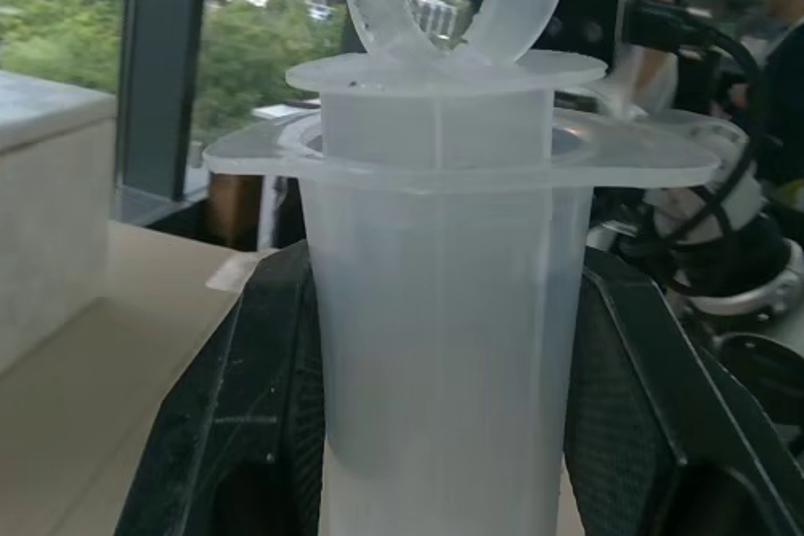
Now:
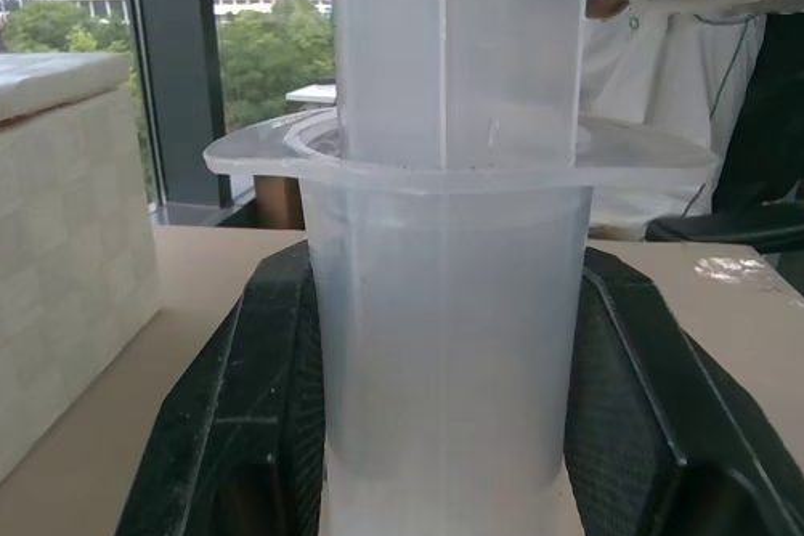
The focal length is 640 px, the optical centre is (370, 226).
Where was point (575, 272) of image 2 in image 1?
on the gripper
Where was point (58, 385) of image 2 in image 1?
[13, 343]
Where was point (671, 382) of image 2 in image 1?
on the gripper
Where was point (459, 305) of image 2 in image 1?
moved
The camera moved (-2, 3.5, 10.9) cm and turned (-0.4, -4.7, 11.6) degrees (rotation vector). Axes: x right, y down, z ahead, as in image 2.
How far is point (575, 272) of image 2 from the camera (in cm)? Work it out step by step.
Same point in image 1: it moves with the camera, so can't triangulate
Estimated depth: about 7.5 cm
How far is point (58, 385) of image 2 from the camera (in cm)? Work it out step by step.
Same point in image 1: (13, 343)
Lens distortion: small
Without the rotation = (13, 343) rotated by (0.4, 4.7, -11.6) degrees = (108, 395)
Disparity in x = 108 - 58 = 50 px
Pixels from centre = 108 - 370 = -262 px
Depth = (focal length * move right - pixels from centre * move ahead) / disparity = (640 * (-2) - (-262) * 10.9) / 50 = (-1280 - (-2855.8)) / 50 = 1575.8 / 50 = 31.5 cm
